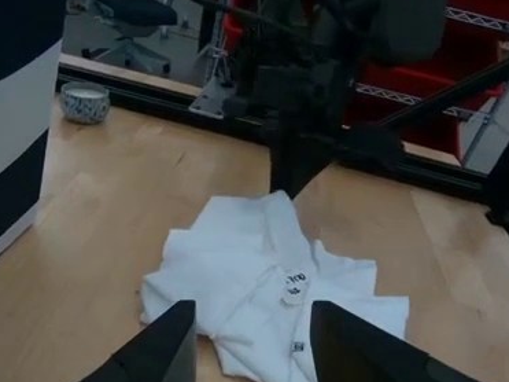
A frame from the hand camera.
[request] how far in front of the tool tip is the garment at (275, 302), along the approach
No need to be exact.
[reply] 20 cm
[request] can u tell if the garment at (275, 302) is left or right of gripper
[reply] right
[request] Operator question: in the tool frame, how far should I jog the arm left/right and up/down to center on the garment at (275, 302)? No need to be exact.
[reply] right by 3 cm, down by 10 cm
